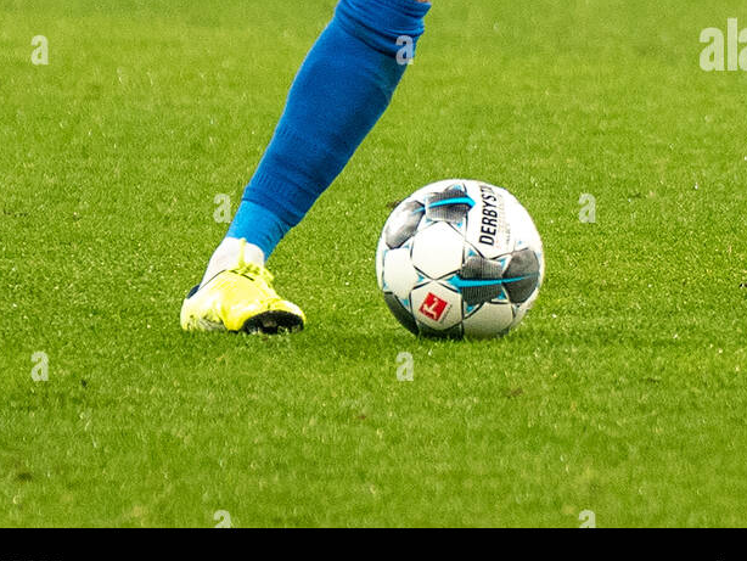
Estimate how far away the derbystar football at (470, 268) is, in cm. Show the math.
Endpoints: (375, 258), (544, 258)
Physical span ≈ 26.9 cm
Span in the image = 544 - 375 = 169 px
Focal length ≈ 4660 px
Distance from the camera = focal length × physical span / span in the image = 4660 × 26.9 / 169 = 741.7 cm
